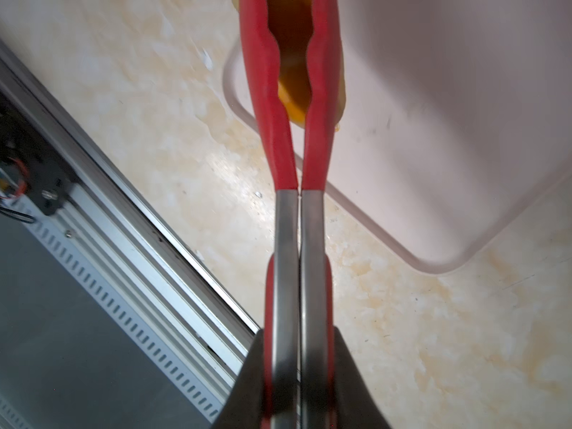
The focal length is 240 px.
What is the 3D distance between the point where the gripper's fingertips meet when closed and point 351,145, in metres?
0.17

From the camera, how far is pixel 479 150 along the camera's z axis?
19.2cm

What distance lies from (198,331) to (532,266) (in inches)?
14.01

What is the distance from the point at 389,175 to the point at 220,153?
165 mm

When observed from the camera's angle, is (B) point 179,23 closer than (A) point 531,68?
No

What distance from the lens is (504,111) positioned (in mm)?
182

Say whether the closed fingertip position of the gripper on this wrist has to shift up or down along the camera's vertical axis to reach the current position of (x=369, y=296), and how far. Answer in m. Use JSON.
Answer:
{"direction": "down", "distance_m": 0.029}

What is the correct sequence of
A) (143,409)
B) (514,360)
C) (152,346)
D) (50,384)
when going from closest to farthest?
1. (514,360)
2. (152,346)
3. (143,409)
4. (50,384)

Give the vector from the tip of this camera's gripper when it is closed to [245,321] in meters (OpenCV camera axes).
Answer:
(-0.052, 0.070, 0.197)

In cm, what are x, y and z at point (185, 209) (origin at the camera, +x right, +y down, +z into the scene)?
(-11.2, -0.6, 27.3)

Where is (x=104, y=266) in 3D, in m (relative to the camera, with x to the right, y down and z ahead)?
(-0.231, 0.062, 0.316)

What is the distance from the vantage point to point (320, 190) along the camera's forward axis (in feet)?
0.23

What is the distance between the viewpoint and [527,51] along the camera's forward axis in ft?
0.56

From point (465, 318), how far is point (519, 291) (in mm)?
51

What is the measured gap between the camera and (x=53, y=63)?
26.9cm

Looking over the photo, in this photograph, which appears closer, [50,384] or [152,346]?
[152,346]

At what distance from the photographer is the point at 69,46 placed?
0.26 m

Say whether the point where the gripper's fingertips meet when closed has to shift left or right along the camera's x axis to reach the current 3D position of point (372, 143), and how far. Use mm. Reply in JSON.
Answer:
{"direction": "right", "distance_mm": 72}

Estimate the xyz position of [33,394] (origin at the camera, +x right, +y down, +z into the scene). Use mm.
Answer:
(-421, 279, 423)

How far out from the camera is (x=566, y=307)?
205 mm

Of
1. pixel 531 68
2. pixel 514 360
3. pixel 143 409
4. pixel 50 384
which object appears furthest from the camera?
pixel 50 384

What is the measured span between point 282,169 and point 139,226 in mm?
289

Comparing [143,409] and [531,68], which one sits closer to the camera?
[531,68]

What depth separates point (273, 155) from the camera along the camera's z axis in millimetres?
71

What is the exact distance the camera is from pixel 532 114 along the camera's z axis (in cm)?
17.8

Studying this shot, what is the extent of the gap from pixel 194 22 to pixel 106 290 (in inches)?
12.47

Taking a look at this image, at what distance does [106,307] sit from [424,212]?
403mm
